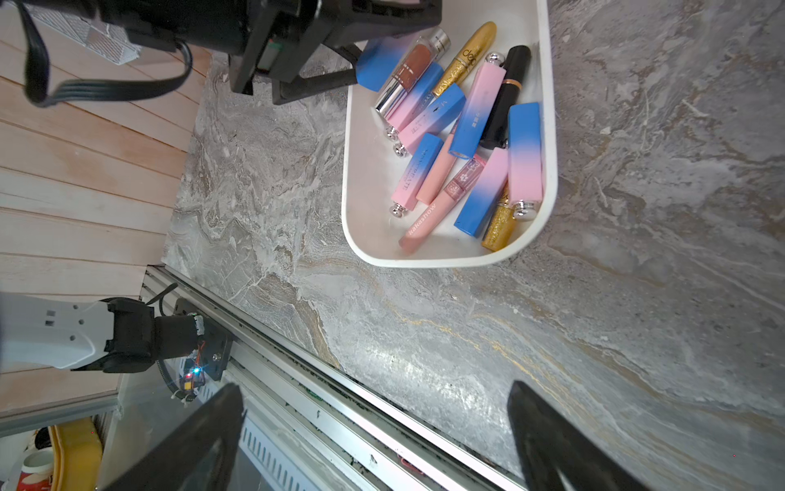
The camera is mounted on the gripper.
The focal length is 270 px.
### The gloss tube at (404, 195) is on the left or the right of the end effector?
right

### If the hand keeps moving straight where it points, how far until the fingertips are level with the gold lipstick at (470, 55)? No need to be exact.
25 cm from the fingertips.

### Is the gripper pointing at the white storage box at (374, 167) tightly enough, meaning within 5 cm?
yes

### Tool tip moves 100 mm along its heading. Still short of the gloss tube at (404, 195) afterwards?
yes

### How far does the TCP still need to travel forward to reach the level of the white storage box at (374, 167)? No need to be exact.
That'd be 23 cm.

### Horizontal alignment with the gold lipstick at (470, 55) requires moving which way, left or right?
Confirmed: right.

